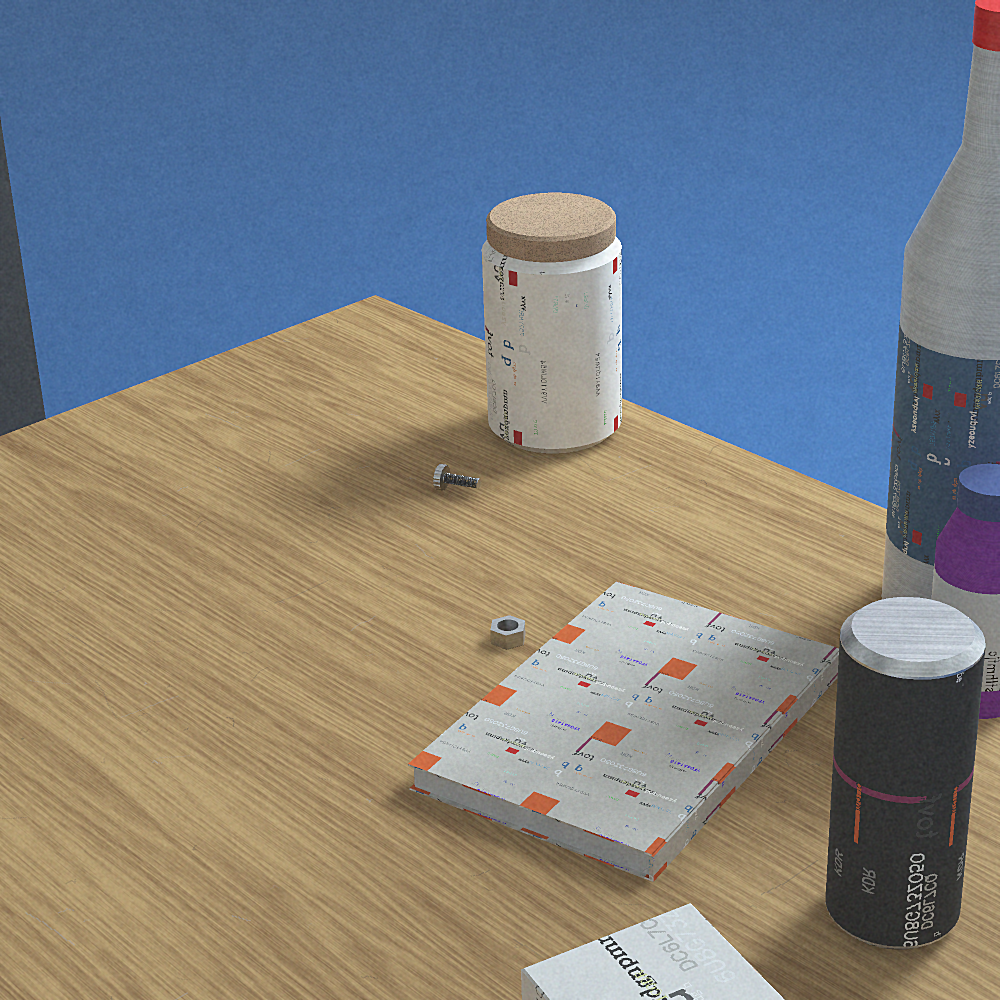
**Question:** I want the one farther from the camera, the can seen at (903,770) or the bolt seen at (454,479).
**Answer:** the bolt

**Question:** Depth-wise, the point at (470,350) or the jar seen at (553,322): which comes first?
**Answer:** It's the jar seen at (553,322).

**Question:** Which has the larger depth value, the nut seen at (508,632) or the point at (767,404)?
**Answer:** Farther: the point at (767,404)

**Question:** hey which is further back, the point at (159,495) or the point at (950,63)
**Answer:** The point at (950,63).

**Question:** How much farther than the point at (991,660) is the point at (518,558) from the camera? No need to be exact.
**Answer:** Close to 0.16 m.

